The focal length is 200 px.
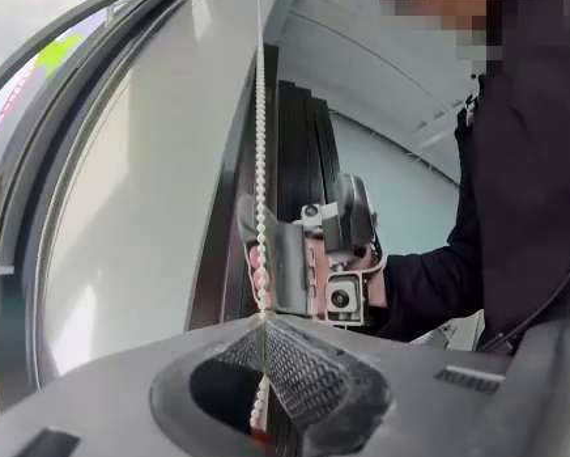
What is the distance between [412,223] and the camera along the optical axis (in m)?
2.162

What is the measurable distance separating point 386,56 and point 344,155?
97.3cm

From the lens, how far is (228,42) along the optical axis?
13.86 inches

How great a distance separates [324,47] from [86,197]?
190.4 centimetres

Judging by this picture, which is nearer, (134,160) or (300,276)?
(300,276)

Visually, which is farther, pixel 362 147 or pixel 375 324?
pixel 362 147

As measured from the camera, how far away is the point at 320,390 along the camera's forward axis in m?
0.073

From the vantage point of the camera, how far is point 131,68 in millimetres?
254

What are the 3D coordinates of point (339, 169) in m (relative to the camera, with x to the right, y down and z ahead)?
(0.172, -0.183, 0.603)

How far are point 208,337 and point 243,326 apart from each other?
21 millimetres

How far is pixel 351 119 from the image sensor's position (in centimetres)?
202.3

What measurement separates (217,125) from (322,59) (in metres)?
1.719

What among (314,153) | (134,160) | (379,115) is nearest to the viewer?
(134,160)

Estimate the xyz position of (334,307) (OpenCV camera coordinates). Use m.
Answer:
(0.049, 0.076, 0.186)

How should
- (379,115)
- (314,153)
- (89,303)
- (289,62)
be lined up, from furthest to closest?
1. (379,115)
2. (289,62)
3. (314,153)
4. (89,303)

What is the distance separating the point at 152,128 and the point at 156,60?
188 millimetres

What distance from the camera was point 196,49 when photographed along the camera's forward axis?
0.318m

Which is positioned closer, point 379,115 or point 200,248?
point 200,248

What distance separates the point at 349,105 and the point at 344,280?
2.175 meters

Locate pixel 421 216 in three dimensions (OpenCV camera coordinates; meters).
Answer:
(1.707, -0.138, 2.261)

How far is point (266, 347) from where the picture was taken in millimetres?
100

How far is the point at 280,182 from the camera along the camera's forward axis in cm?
51.0

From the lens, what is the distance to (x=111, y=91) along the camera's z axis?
0.232 m
